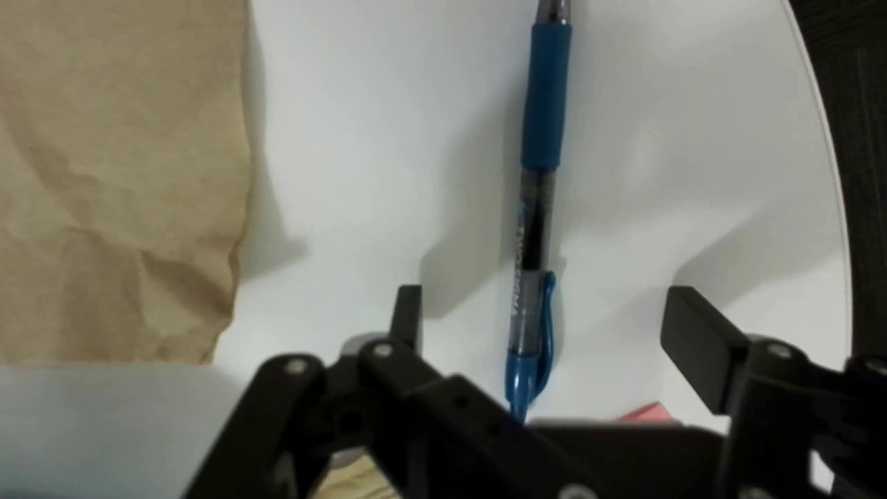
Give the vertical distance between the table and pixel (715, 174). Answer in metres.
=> 0.000
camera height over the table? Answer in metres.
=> 0.157
